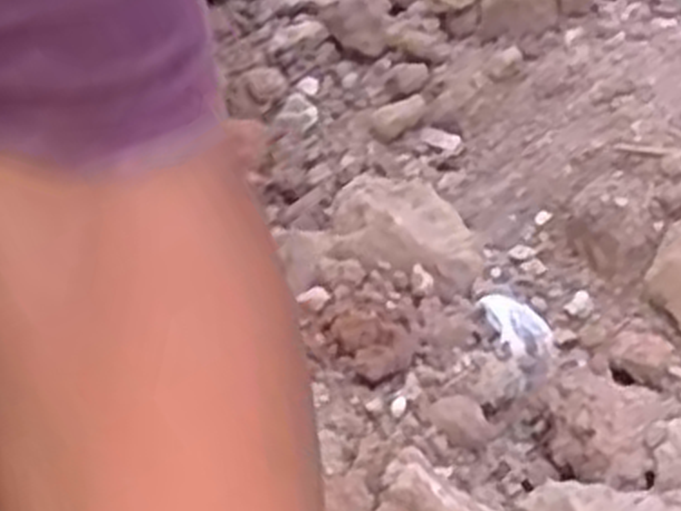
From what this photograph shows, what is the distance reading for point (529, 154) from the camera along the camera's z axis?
0.856 m

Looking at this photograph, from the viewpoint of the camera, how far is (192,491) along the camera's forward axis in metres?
0.264

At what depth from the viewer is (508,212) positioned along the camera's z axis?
83.3cm

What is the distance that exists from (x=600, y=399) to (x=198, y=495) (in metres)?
0.433

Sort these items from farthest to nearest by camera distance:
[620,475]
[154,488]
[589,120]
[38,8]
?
[589,120]
[620,475]
[154,488]
[38,8]

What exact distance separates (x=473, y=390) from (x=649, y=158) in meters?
0.228

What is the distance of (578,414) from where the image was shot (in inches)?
25.61

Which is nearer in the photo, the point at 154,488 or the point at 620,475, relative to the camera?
the point at 154,488

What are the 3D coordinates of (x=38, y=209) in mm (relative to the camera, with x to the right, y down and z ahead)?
(-71, -11, 274)

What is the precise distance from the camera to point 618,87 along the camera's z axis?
84.6 cm

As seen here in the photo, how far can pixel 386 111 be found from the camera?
968 mm

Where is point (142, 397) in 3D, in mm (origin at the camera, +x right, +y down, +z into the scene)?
(-47, 34, 269)

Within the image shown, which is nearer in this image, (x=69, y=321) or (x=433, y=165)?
(x=69, y=321)

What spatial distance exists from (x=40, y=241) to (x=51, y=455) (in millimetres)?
52

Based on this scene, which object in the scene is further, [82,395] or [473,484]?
[473,484]

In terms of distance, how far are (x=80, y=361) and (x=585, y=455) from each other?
428mm

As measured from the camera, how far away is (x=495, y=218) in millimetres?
838

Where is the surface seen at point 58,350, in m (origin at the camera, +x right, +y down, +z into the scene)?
(-0.068, 0.023, 0.276)

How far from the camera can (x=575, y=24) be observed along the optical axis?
95.3 cm

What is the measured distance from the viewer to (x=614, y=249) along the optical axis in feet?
2.473

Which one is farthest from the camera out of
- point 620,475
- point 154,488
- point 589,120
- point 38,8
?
point 589,120

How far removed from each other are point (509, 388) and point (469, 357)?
1.29 inches

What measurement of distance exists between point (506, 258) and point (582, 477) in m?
0.214
